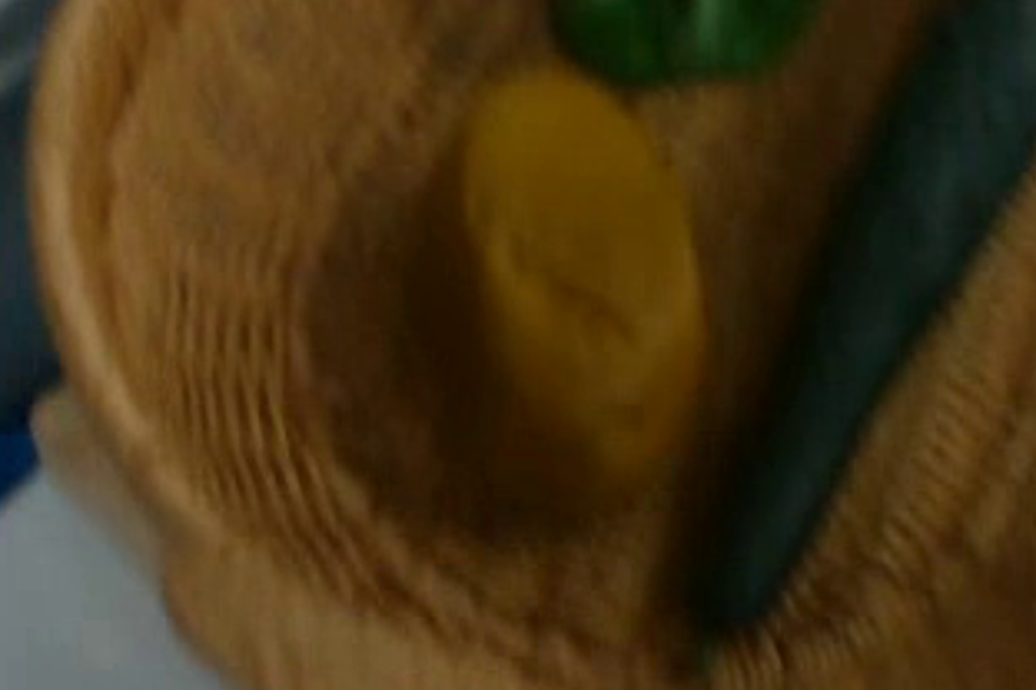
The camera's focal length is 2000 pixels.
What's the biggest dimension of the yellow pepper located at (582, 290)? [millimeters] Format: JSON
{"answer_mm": 94}

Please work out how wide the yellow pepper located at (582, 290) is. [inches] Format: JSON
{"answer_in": 1.7}

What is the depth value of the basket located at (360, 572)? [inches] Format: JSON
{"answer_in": 16.4}

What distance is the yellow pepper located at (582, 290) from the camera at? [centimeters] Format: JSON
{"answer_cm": 39.4}

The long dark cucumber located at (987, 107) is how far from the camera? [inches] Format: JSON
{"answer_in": 16.5}

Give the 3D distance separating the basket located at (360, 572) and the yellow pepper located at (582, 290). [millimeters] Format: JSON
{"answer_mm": 77}

